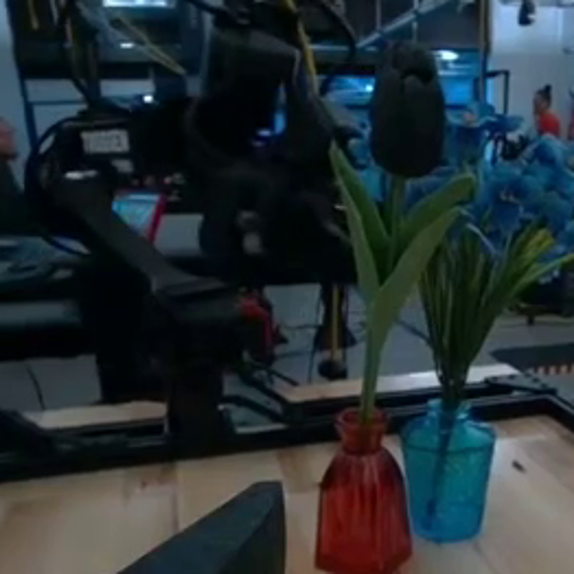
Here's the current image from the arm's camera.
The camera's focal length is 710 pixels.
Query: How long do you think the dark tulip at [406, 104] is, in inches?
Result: 2.2
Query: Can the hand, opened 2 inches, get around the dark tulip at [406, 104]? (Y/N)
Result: Y.
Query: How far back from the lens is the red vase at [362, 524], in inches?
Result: 18.4
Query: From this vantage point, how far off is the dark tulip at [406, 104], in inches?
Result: 12.3
